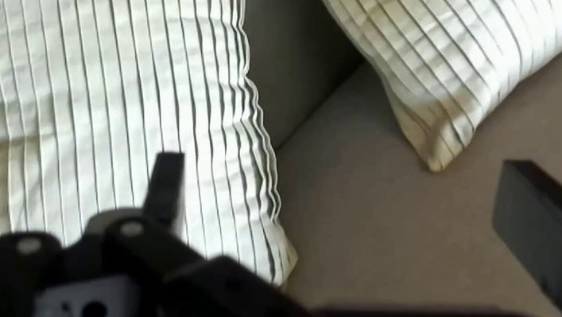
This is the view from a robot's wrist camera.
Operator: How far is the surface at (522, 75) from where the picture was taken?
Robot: I'd estimate 0.508 m.
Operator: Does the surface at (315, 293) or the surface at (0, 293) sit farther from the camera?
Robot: The surface at (315, 293) sits farther back.
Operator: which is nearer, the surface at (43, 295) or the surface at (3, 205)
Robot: The surface at (43, 295).
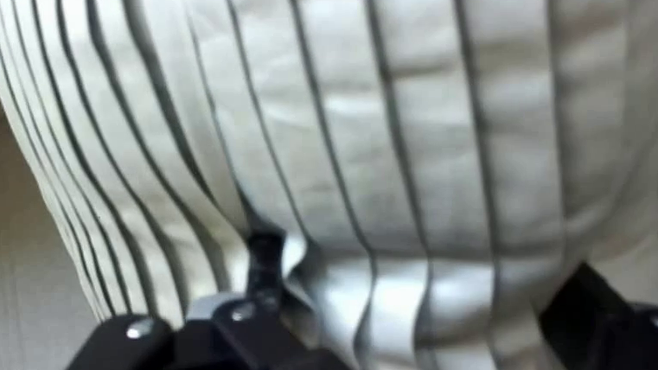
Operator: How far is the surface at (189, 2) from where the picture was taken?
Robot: I'd estimate 0.131 m.
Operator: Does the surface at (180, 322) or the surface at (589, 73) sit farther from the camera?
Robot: The surface at (180, 322) sits farther back.
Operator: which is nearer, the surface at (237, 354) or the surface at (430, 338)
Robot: The surface at (237, 354).
